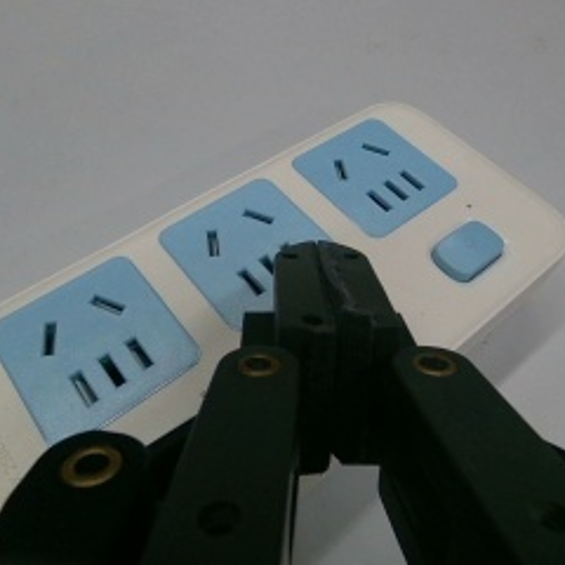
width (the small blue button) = 1.2 centimetres
